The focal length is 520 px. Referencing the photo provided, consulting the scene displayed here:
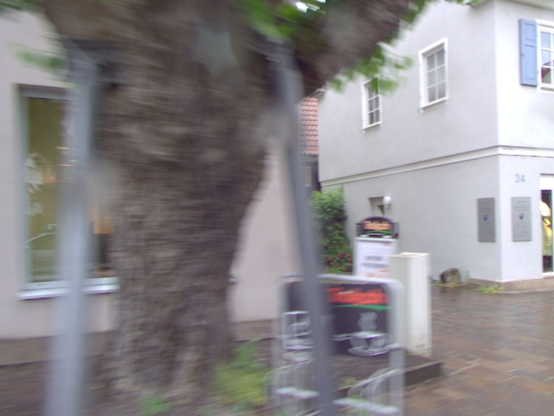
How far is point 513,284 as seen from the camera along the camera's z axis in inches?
405

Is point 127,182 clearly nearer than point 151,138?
No

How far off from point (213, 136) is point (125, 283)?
133 centimetres

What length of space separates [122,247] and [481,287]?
8.73 m

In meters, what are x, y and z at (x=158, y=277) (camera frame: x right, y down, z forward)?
(-0.74, 0.43, 3.43)

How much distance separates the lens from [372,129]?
50.1 feet

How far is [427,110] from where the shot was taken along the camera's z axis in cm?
1266

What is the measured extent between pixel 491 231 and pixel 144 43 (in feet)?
32.0

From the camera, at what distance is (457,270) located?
1122cm

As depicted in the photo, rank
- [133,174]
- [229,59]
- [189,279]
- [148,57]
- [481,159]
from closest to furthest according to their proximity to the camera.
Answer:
[148,57] < [229,59] < [133,174] < [189,279] < [481,159]

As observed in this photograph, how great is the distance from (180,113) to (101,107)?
56cm

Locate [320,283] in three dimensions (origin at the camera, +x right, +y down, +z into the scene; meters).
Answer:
(1.03, 1.72, 12.29)

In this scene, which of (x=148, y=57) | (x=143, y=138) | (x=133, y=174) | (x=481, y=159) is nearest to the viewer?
(x=148, y=57)

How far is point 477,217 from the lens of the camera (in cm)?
1103

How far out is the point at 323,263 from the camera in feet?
9.43

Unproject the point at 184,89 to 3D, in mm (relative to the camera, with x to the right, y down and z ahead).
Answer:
(-410, -511, 2443)

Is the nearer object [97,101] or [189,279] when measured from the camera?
[97,101]

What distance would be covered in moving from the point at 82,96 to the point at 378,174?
13.0 metres

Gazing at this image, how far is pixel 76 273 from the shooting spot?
2446 millimetres

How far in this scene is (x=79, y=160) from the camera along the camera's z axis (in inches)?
105

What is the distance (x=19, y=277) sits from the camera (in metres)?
6.63

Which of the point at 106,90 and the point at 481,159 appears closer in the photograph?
the point at 106,90

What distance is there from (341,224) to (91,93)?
1469 cm
